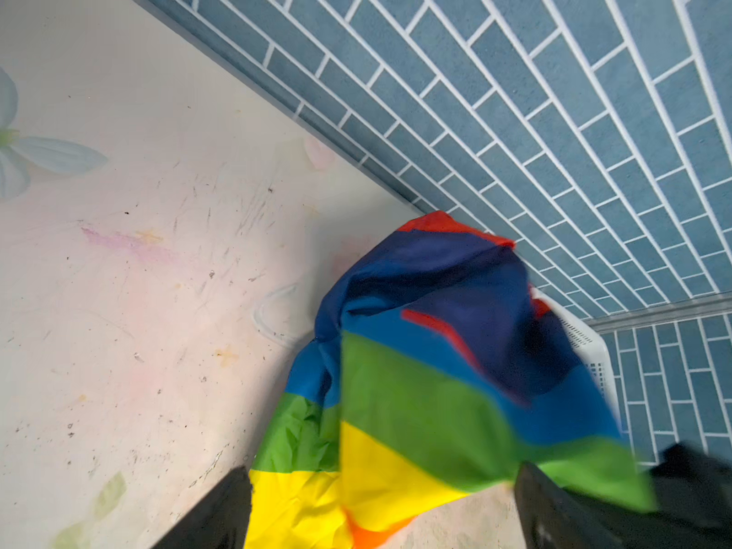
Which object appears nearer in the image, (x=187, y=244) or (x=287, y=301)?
(x=187, y=244)

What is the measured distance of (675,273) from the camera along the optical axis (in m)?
0.621

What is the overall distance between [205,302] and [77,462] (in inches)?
6.10

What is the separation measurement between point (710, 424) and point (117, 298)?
1034mm

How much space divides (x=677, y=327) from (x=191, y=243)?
3.323 ft

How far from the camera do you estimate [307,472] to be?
285mm

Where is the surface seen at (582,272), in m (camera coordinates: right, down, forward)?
(0.502, -0.001, 0.684)

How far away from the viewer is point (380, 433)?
18.2cm

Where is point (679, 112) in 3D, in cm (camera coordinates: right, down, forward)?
(39.6, -19.1, 37.8)

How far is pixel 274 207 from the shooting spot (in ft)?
1.382

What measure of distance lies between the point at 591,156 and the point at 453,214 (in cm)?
23.7

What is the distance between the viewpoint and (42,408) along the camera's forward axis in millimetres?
251

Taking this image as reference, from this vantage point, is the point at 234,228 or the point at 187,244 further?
the point at 234,228

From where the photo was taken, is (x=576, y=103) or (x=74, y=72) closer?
(x=74, y=72)

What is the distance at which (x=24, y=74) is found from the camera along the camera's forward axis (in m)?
0.314

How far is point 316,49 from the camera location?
15.97 inches

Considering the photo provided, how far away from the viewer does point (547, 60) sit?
1.192 ft

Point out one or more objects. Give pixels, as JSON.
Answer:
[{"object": "shorts", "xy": [410, 404]}]
